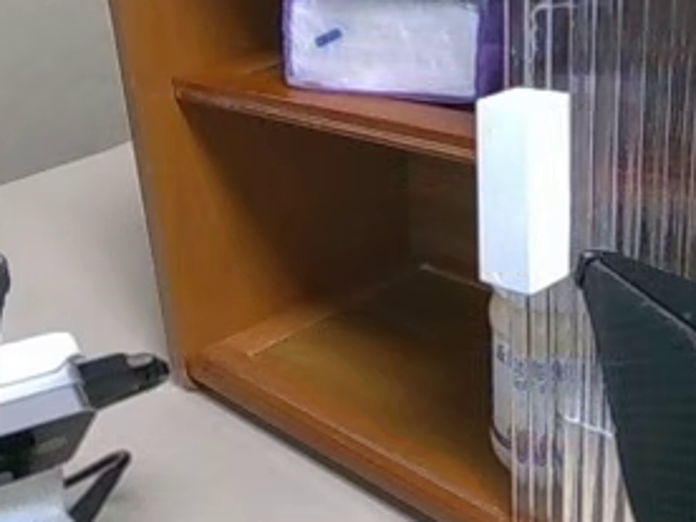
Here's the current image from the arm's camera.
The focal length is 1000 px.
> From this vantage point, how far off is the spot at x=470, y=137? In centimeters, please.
31 centimetres
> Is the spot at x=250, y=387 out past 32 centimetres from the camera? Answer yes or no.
yes
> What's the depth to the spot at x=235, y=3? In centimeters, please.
42 centimetres
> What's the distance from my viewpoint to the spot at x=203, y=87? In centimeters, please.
40 centimetres
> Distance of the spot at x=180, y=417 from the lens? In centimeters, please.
45 centimetres
